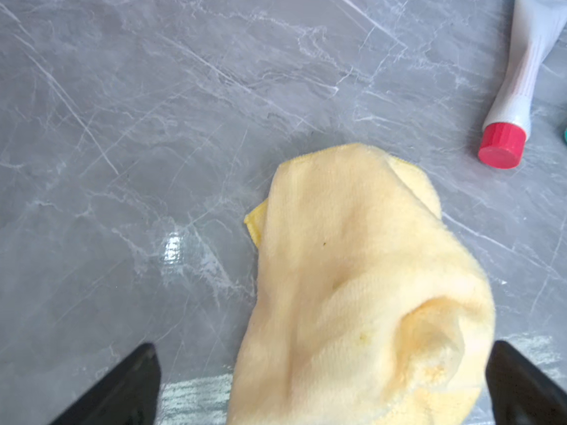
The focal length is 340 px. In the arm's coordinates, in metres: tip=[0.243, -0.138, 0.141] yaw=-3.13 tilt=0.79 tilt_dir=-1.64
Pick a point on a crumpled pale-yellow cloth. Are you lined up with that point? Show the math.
Crumpled pale-yellow cloth: pixel (354, 291)
Where the gripper would land if lowered vertically: (315, 328)
Gap right in the image ~ 0.020 m
Gap up in the image ~ 0.017 m
Image right, in the arm's axes = (cos(yaw), sin(yaw)) = (cos(-3.13), sin(-3.13)) = (-1.000, -0.012)
Image up, in the arm's axes = (-sin(yaw), cos(yaw)) = (0.012, -1.000)
Move = gap right * image right + gap up * image up = 0.020 * (-1.000, -0.012) + 0.017 * (0.012, -1.000) = (-0.020, -0.017) m
Goal = tip + move = (0.243, -0.138) + (-0.020, -0.017) = (0.223, -0.155) m
Distance to move = sqrt((-0.020)**2 + (-0.017)**2) = 0.026 m
Lined up (within 0.02 m)? 0.026 >= 0.02, so no
